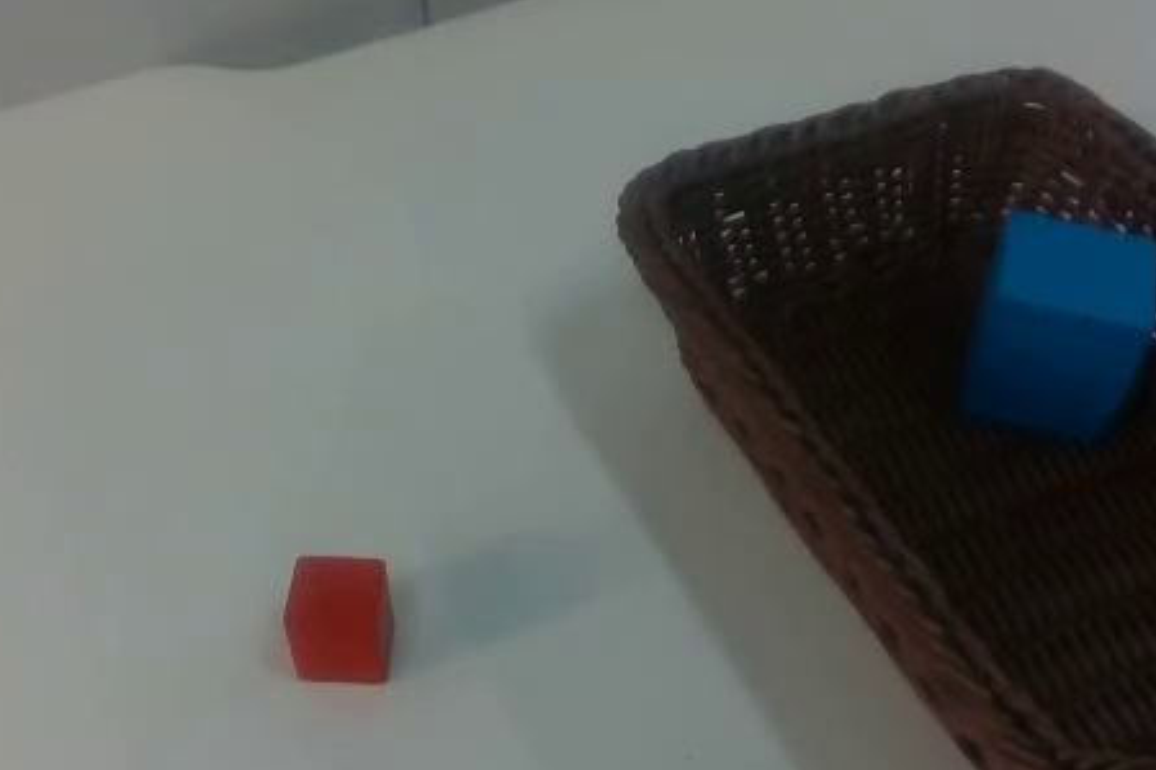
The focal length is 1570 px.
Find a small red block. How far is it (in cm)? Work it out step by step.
Location: (338, 619)
Opposite edges: (337, 557), (337, 681)
Apparent size = 681 − 557 = 124 px
True size ≈ 3.9 cm
Depth = focal length × true size ÷ apparent size = 1570 × 3.9 ÷ 124 = 49.4 cm
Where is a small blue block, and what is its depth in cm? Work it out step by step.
Location: (1069, 310)
Opposite edges: (1041, 431), (1087, 225)
Apparent size = √((1087 − 1041)² + (431 − 225)²) = 211 px
True size ≈ 6.9 cm
Depth = focal length × true size ÷ apparent size = 1570 × 6.9 ÷ 211 = 51.3 cm
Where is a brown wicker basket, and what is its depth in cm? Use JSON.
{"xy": [1116, 614], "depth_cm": 49.3}
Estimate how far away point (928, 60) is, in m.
0.720
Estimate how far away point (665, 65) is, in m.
0.725
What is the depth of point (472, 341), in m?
0.605
